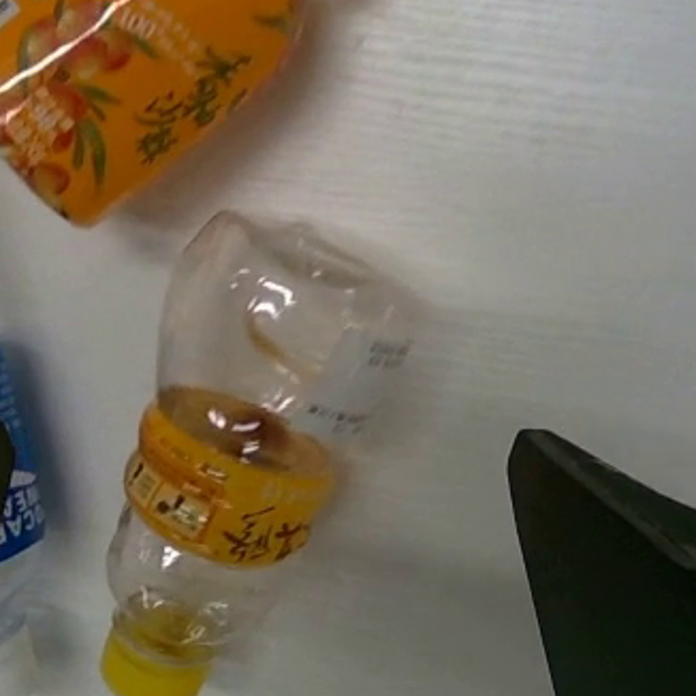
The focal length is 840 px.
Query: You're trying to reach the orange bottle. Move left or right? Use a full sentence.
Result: With respect to the fingers, the orange bottle is located on the left.
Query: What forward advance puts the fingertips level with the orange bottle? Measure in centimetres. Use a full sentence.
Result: Projected onto the approach axis, the distance from the fingertips to the orange bottle comes to 10.5 centimeters.
